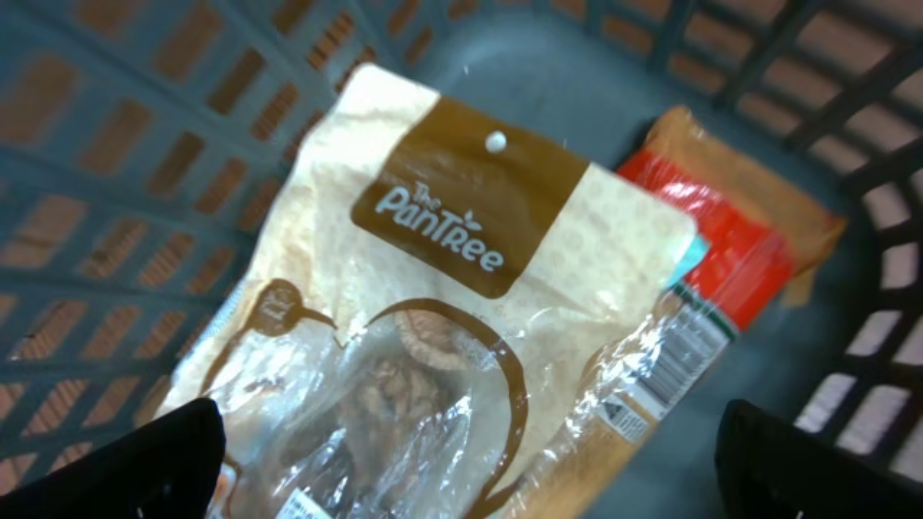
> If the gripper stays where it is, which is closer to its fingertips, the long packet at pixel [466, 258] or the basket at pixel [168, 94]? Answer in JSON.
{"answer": "long packet"}
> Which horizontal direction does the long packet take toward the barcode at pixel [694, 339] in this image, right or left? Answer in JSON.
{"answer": "right"}
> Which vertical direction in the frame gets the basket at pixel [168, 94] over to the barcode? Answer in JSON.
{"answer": "down"}
